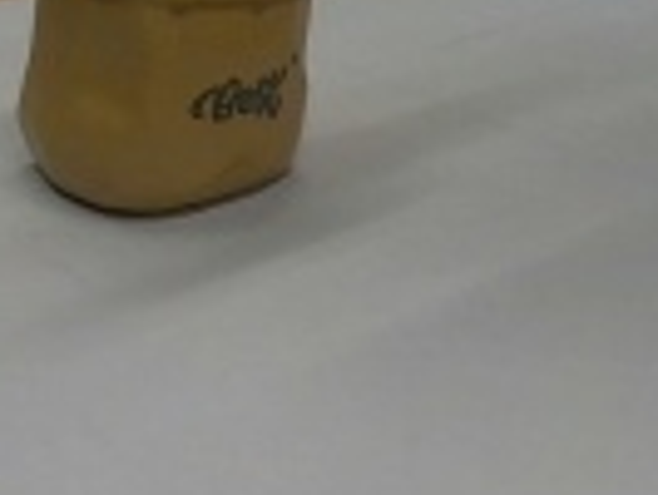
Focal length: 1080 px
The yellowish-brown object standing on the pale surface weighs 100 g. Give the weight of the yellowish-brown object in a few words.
100 g
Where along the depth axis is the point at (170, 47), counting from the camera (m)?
0.278
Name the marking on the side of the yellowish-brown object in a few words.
Dark, script-like lettering
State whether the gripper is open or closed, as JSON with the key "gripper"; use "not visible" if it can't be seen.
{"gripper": "not visible"}
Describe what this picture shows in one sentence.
The lower part of a yellowish-brown, rounded object with dark writing on it stands on a plain, pale grey surface, with soft shadows around it.
